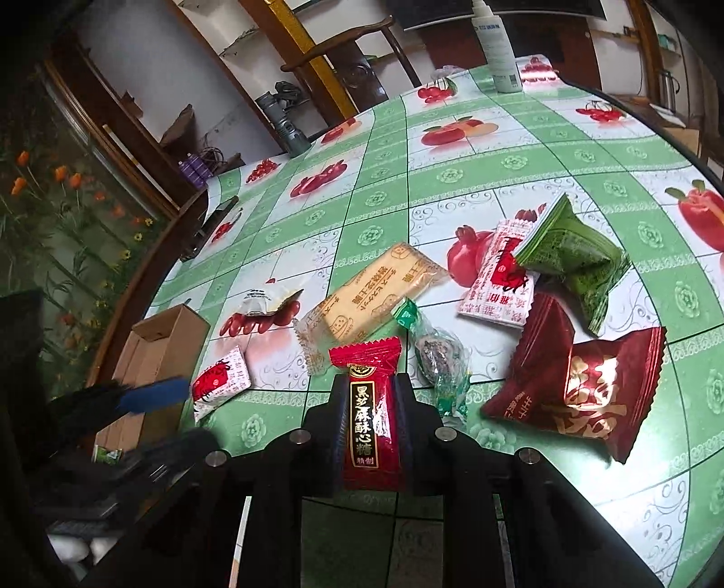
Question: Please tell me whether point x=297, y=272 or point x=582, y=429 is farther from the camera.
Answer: point x=297, y=272

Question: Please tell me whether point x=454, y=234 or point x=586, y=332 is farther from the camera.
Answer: point x=454, y=234

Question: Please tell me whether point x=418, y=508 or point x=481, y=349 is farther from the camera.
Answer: point x=481, y=349

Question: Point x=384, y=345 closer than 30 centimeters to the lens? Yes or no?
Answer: yes

